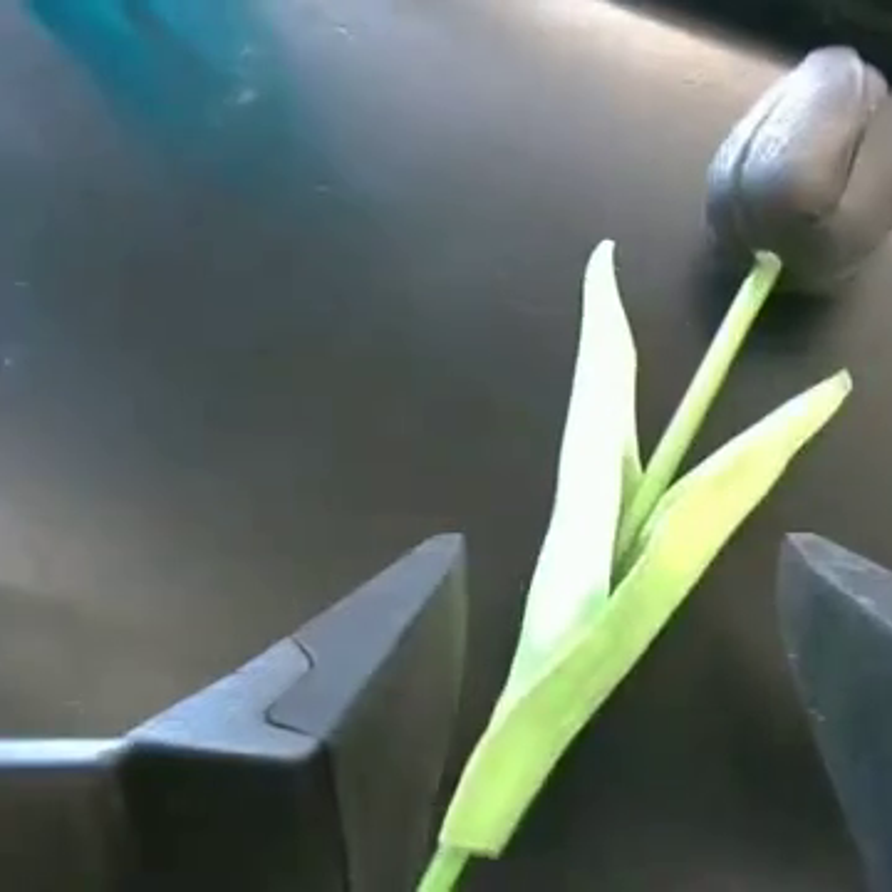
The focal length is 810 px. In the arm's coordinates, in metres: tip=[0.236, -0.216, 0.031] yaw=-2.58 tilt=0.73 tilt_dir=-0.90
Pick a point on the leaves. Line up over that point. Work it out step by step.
Leaves: pixel (608, 536)
Where the gripper would land: (642, 605)
Error right in the picture ~ -0.005 m
Error up in the picture ~ 0.011 m
Picture right, in the arm's axes = (cos(yaw), sin(yaw)) = (cos(-2.58), sin(-2.58)) = (-0.846, -0.533)
Picture up, in the arm's axes = (-sin(yaw), cos(yaw)) = (0.533, -0.846)
Move = error right * picture right + error up * picture up = -0.005 * (-0.846, -0.533) + 0.011 * (0.533, -0.846) = (0.010, -0.007) m
Goal = tip + move = (0.236, -0.216) + (0.010, -0.007) = (0.246, -0.223) m
Length of the move = sqrt(0.010**2 + (-0.007)**2) = 0.012 m
Lined up already (within 0.02 m)? 0.012 < 0.02, so yes
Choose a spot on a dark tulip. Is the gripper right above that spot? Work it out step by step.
Dark tulip: pixel (818, 137)
Where the gripper would land: (642, 605)
Error right in the picture ~ 0.033 m
Error up in the picture ~ 0.076 m
Picture right, in the arm's axes = (cos(yaw), sin(yaw)) = (cos(-2.58), sin(-2.58)) = (-0.846, -0.533)
Picture up, in the arm's axes = (-sin(yaw), cos(yaw)) = (0.533, -0.846)
Move = error right * picture right + error up * picture up = 0.033 * (-0.846, -0.533) + 0.076 * (0.533, -0.846) = (0.013, -0.082) m
Goal = tip + move = (0.236, -0.216) + (0.013, -0.082) = (0.249, -0.298) m
Length of the move = sqrt(0.013**2 + (-0.082)**2) = 0.083 m
Lined up (within 0.02 m)? 0.083 >= 0.02, so no
